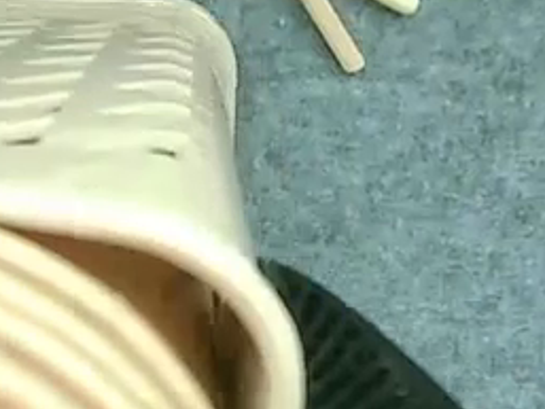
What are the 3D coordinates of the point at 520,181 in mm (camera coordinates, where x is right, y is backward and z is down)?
(66, -254, -6)

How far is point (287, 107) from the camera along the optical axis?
0.803 ft

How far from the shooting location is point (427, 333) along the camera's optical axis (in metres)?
0.264

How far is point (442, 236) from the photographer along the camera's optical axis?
10.12 inches

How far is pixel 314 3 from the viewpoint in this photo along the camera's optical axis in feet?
0.779

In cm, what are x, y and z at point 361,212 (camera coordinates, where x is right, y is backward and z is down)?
(2.4, -25.4, 0.2)

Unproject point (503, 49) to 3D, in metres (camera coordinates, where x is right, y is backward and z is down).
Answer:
(0.060, -0.245, -0.040)

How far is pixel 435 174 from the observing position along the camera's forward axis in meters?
0.253

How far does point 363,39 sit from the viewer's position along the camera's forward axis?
24.2 centimetres

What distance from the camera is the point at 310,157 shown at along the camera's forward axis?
249 mm

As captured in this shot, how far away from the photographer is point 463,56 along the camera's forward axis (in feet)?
0.804

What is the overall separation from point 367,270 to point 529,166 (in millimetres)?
51

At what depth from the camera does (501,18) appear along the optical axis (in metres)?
0.243
